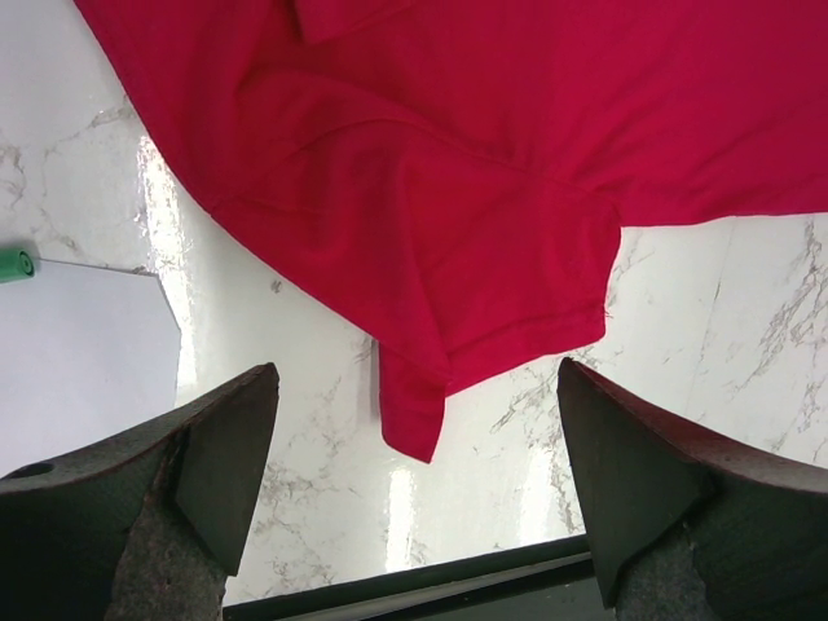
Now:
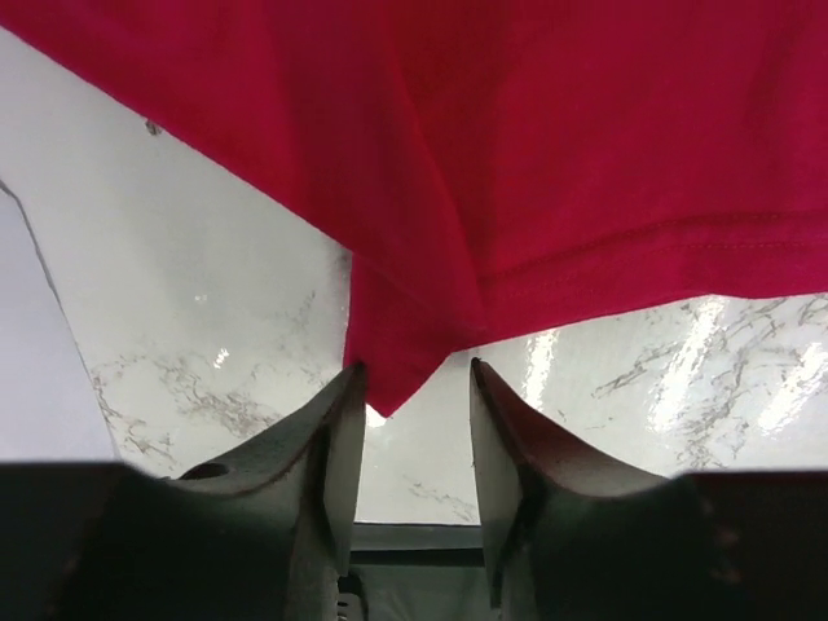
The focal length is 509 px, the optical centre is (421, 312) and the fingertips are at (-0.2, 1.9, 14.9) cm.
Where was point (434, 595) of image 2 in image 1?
out of view
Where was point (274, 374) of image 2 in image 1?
[304, 442]
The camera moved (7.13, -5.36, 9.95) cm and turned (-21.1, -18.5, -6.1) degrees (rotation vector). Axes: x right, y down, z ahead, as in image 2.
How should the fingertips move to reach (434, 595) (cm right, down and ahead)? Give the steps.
Match in image 1: out of view, so can't triangulate
Depth by eye ≈ 26.6 cm
Right of the camera ≈ 0.7 cm
Down from the camera ≈ 15.0 cm
Offset = (right, down, depth) − fingertips = (0.7, 15.0, 26.6) − (-0.2, 1.9, 14.9) = (0.9, 13.1, 11.7) cm
Between the fingers? no
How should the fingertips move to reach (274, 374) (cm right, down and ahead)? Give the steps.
Match in image 1: (304, 442)
Lens distortion: small
Without the rotation = (304, 442) rotated by (21.1, 18.5, 6.1) degrees = (470, 246)
Parallax in x = 470 − 274 = 196 px
Pixels from centre = 470 − 421 = 49 px
Depth = (focal length × move right − pixels from centre × move ahead) / parallax = (509 × 7.13 − 49 × 9.95) / 196 = (3629.17 − 487.55) / 196 = 3141.62 / 196 = 16.0 cm
Right of the camera = (x − centre x) × depth / focal length = (274 − 421) × 16.0 / 509 = -4.6 cm
Down from the camera = (y − centre y) × depth / focal length = (374 − 312) × 16.0 / 509 = 1.9 cm
Offset = (right, down, depth) − fingertips = (-4.6, 1.9, 16.0) − (-0.2, 1.9, 14.9) = (-4.4, 0.0, 1.1) cm
Between the fingers? maybe
